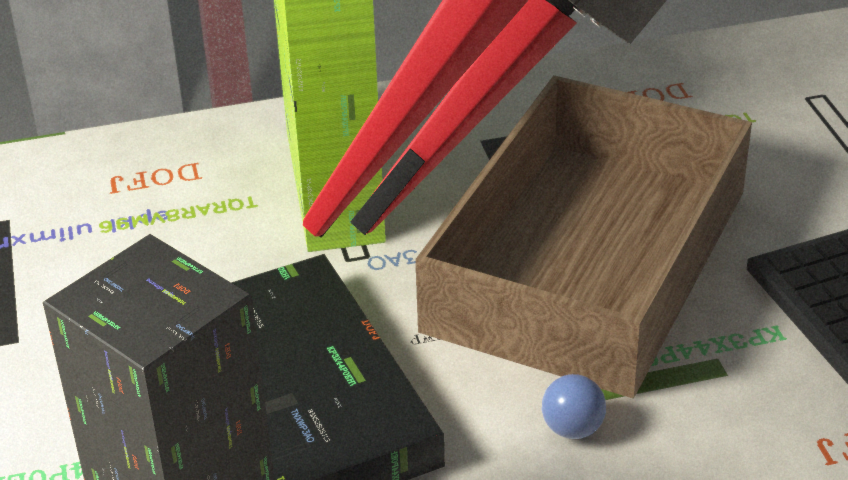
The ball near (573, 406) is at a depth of 0.96 metres.
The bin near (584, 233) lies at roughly 1.14 metres from the camera.
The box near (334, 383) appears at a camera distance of 0.99 metres.
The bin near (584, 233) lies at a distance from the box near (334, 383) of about 0.25 metres.
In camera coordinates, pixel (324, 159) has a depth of 1.09 metres.
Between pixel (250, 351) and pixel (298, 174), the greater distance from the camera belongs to pixel (298, 174).
